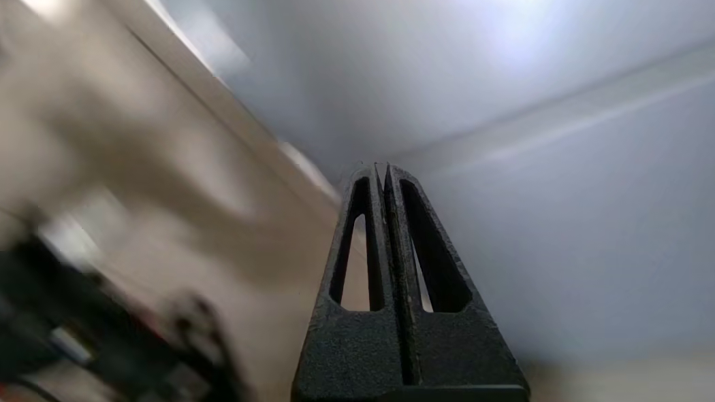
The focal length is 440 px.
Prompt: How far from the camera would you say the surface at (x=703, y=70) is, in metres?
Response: Roughly 0.461 m.

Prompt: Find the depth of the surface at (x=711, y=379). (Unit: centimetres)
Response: About 92.1 cm from the camera.

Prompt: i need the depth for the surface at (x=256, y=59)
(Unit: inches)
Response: 18.9 in.

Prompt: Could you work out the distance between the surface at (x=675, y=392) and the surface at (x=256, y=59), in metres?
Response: That's roughly 1.062 m.

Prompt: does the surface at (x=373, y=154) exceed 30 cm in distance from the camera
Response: Yes.

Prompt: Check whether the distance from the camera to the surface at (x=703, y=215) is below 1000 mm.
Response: Yes.

